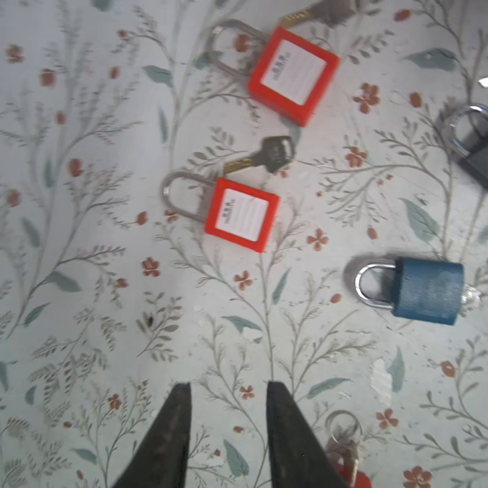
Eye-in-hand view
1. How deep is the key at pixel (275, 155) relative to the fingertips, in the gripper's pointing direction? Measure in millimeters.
142 mm
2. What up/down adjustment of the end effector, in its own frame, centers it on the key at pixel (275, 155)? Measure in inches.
2.0 in up
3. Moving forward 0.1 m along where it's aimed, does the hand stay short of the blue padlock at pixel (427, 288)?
No
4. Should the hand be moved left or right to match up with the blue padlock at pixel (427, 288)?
Right
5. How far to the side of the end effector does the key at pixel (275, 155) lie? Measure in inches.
1.4 in to the right
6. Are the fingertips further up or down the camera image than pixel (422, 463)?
Up
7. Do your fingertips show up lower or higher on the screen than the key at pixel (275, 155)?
Lower
